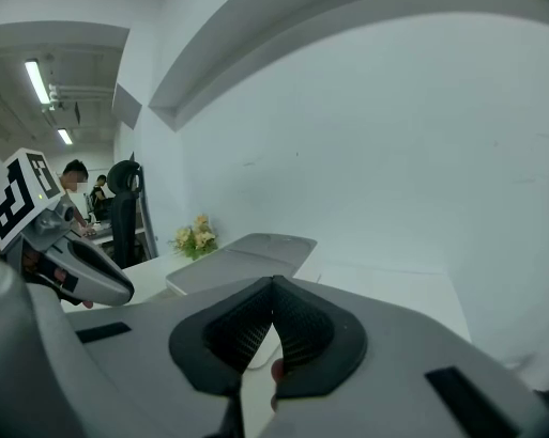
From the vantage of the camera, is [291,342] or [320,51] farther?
[320,51]

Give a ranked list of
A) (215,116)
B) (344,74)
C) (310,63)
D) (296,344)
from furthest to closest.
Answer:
(215,116) → (310,63) → (344,74) → (296,344)

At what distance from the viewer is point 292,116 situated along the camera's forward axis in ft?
1.19

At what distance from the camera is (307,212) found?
1.342 feet

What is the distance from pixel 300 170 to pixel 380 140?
19.7 cm

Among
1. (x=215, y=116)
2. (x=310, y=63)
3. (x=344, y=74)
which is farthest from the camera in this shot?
(x=215, y=116)

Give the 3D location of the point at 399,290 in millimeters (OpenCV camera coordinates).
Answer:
(237, 142, 258)

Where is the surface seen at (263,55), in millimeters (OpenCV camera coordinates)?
(-32, -495, 345)

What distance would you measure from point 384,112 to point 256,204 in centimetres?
41.8

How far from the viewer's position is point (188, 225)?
862 mm

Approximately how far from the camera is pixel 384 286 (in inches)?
10.88

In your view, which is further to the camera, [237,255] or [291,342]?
[237,255]

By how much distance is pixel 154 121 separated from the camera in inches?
25.94

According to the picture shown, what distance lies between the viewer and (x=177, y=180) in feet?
2.65

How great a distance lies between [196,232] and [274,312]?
526 mm

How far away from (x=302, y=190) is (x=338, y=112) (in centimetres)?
20.5

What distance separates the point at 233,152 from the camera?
0.51 m

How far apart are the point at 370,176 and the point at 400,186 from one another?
0.06 m

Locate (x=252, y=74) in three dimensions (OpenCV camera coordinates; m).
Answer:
(-0.071, -0.453, 0.388)

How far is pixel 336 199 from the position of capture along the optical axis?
0.36 meters

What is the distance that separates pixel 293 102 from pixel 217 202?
1.522 ft

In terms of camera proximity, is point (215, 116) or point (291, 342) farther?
point (215, 116)

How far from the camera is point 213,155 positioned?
58.5 centimetres
